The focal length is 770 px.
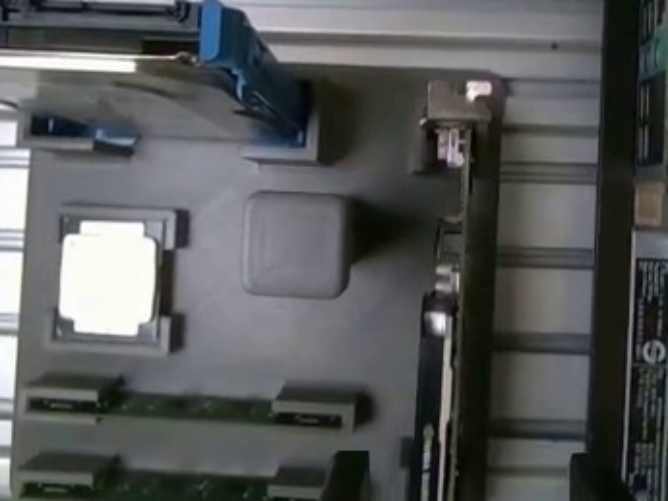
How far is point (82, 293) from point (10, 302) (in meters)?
0.05

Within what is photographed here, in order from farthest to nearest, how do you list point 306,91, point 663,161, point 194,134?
1. point 194,134
2. point 306,91
3. point 663,161

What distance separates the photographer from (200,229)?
14.08 inches

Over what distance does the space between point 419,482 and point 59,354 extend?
7.11 inches

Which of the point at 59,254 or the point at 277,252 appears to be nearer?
the point at 277,252

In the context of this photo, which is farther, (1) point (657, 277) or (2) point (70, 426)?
(2) point (70, 426)

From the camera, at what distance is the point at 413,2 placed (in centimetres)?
34.8

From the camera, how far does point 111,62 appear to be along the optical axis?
0.684ft

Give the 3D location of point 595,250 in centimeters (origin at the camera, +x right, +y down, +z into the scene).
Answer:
(11.5, 0.0, 32.8)

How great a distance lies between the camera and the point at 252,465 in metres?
0.35

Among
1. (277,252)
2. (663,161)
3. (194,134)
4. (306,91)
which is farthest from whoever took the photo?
(194,134)

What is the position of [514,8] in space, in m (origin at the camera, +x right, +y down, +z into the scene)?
(0.084, -0.113, 0.342)

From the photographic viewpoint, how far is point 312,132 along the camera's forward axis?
0.31 metres

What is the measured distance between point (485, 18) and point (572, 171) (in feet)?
0.27

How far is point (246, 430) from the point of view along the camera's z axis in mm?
335

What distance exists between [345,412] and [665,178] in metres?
0.16

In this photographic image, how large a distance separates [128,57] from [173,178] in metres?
0.16

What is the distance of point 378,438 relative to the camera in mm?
354

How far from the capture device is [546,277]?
13.66 inches

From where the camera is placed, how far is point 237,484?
0.35m

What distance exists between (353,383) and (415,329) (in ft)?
0.12

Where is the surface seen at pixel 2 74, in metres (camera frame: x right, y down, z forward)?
(-0.094, -0.050, 0.222)

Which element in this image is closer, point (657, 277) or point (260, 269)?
point (260, 269)
